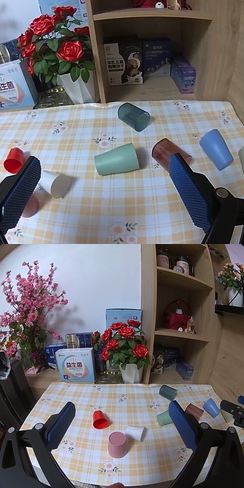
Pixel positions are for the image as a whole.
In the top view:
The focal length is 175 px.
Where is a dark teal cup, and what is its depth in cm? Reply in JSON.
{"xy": [133, 117], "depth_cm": 54.0}
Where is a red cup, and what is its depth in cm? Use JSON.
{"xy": [13, 161], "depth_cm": 48.5}
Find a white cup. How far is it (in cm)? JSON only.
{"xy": [57, 183], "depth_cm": 38.5}
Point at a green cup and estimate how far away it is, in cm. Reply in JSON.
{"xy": [116, 159], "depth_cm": 41.9}
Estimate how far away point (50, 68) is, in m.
0.575
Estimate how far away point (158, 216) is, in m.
0.333
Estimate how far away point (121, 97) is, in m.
0.784
